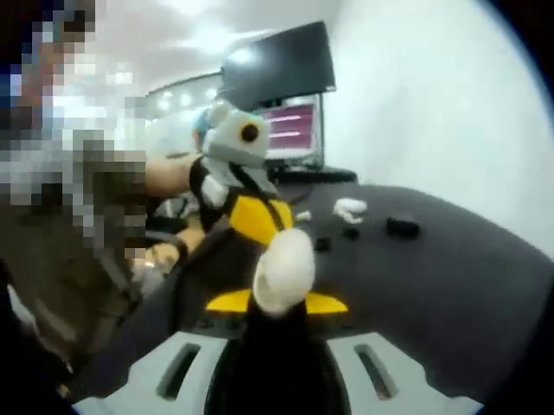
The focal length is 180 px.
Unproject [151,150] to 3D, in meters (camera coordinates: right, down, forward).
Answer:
(-2.243, -1.037, 2.550)

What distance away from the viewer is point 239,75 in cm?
77.7

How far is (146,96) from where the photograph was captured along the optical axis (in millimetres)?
2274

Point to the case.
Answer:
(282, 270)

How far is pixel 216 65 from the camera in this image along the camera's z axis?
2284 millimetres

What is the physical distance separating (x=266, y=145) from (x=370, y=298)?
0.205m

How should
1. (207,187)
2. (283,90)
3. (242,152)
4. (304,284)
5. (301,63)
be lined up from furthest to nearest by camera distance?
(283,90) → (301,63) → (242,152) → (207,187) → (304,284)

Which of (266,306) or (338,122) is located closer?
(266,306)

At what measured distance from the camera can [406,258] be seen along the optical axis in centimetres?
16.7

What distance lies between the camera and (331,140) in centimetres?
193.0

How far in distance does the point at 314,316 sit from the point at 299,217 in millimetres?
229

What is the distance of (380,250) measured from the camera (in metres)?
0.193

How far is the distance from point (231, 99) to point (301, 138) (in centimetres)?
48.9

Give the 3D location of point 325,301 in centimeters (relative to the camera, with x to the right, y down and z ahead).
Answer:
(2.6, 5.2, 9.2)

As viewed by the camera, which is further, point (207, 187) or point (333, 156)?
point (333, 156)

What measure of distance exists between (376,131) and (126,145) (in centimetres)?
379.3

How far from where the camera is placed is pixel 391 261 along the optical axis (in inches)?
6.57

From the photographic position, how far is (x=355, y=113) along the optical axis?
47.46 inches
